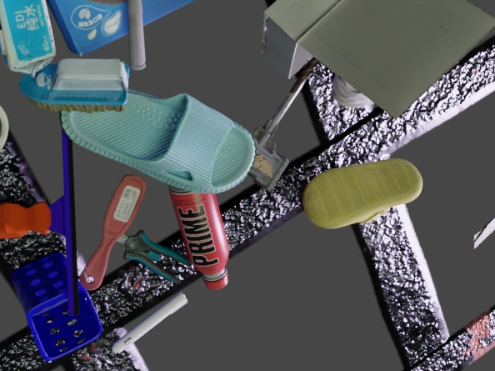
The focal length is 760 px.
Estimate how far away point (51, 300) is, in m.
0.968
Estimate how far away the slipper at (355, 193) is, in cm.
118.2
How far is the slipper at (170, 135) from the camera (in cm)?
99.7
